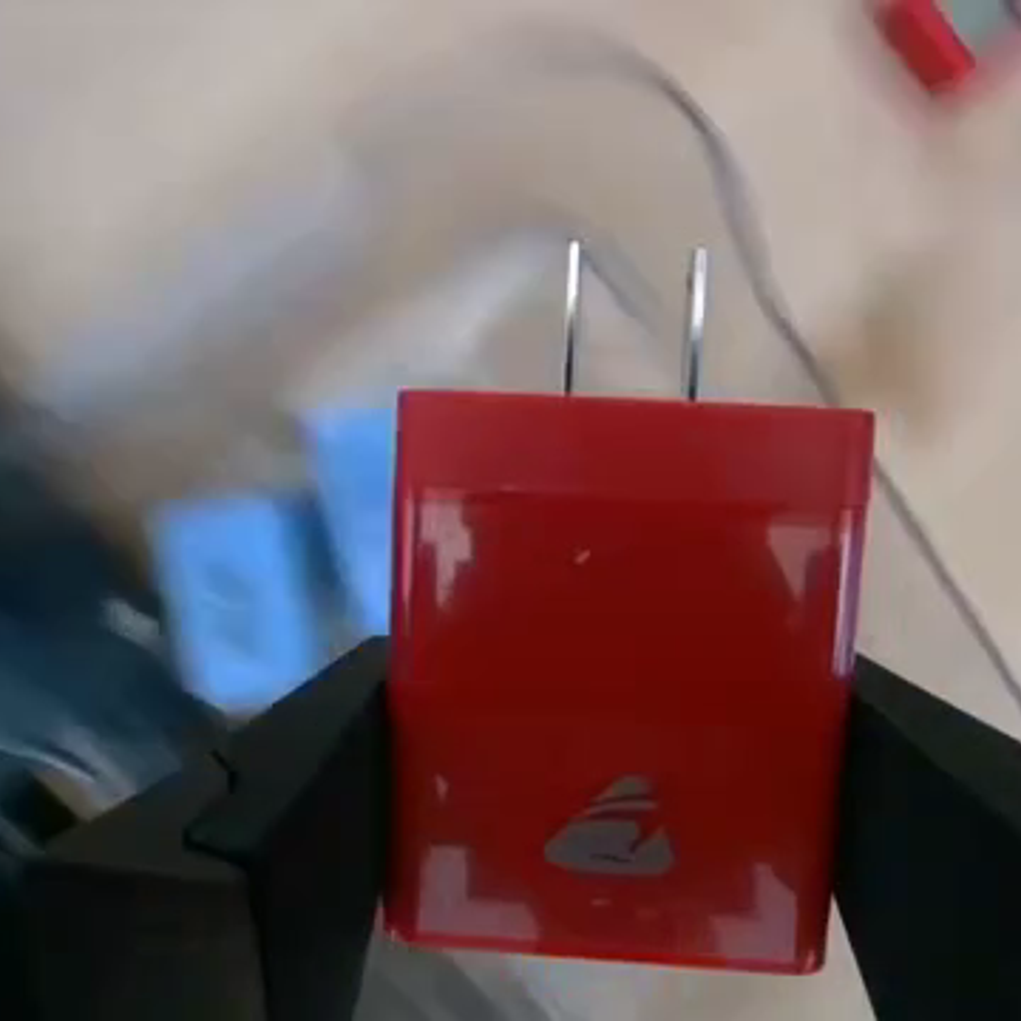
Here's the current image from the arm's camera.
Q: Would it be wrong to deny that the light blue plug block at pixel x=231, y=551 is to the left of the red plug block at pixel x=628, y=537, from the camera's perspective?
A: yes
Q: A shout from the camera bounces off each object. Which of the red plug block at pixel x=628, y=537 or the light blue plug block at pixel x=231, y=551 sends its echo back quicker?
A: the red plug block
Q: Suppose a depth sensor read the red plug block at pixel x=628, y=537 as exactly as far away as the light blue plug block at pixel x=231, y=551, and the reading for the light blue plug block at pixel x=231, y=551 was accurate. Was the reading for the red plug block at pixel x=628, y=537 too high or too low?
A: too high
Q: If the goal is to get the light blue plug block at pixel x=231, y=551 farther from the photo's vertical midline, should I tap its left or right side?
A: right
